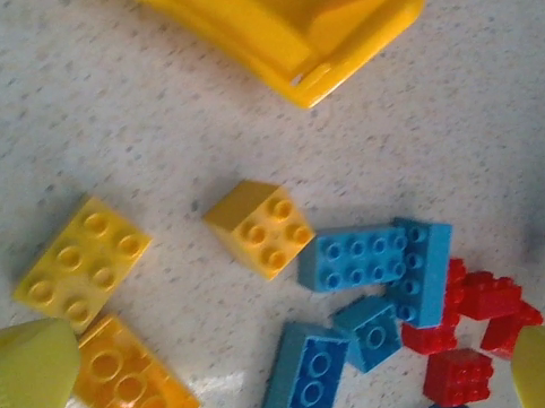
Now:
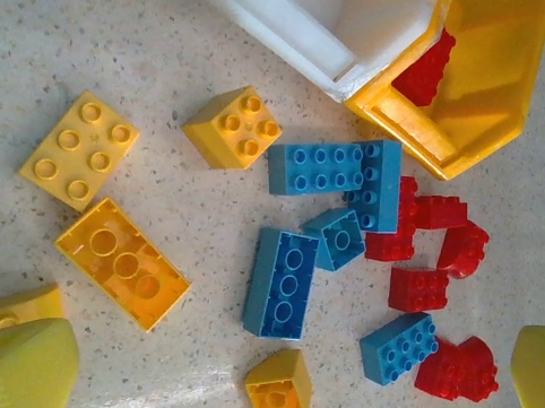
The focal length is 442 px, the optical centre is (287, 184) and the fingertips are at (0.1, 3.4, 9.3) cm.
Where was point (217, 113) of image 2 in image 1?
[241, 220]
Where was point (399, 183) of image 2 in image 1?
[446, 271]
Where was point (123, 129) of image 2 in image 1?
[131, 241]
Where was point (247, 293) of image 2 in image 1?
[265, 393]
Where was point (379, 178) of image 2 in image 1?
[423, 266]
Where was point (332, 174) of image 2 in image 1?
[370, 267]
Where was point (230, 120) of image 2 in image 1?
[254, 231]
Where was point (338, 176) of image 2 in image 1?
[376, 270]
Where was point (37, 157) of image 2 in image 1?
[34, 279]
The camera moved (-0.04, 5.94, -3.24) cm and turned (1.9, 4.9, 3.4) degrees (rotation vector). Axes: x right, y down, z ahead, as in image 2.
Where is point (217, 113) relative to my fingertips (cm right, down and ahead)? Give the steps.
In image 1: (241, 220)
Lens distortion: small
With the camera's turn undone = (241, 220) rotated by (-1.9, -4.9, -3.4) degrees = (205, 239)
Parallax in y = 239 - 113 = 126 px
Pixels from centre = 239 - 184 = 55 px
Depth = (focal length * move down - pixels from centre * move ahead) / parallax = (442 * 5.94 - 55 * (-3.24)) / 126 = (2625.48 - (-178.2)) / 126 = 2803.68 / 126 = 22.3 cm
Right of the camera = (x - centre x) * depth / focal length = (217 - 287) * 22.3 / 442 = -3.5 cm
Down from the camera = (y - centre y) * depth / focal length = (113 - 184) * 22.3 / 442 = -3.6 cm
Offset = (right, down, depth) - fingertips = (-3.5, -3.6, 22.3) - (0.1, 3.4, 9.3) = (-3.6, -7.0, 13.0) cm
If I closed now, would that point be between the fingertips? no
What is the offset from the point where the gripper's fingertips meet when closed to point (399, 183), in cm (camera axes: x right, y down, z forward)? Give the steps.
In image 1: (446, 271)
Lens distortion: small
With the camera's turn undone = (446, 271) rotated by (-1.9, -4.9, -3.4) degrees = (411, 275)
Parallax in y = 275 - 183 = 92 px
Pixels from centre = 275 - 184 = 91 px
Depth = (focal length * move down - pixels from centre * move ahead) / parallax = (442 * 5.94 - 91 * (-3.24)) / 92 = (2625.48 - (-294.84)) / 92 = 2920.32 / 92 = 31.7 cm
Right of the camera = (x - centre x) * depth / focal length = (399 - 287) * 31.7 / 442 = 8.0 cm
Down from the camera = (y - centre y) * depth / focal length = (183 - 184) * 31.7 / 442 = -0.1 cm
Offset = (right, down, depth) - fingertips = (8.0, -0.1, 31.7) - (0.1, 3.4, 9.3) = (7.9, -3.5, 22.4) cm
If I closed now, would that point be between the fingertips? no
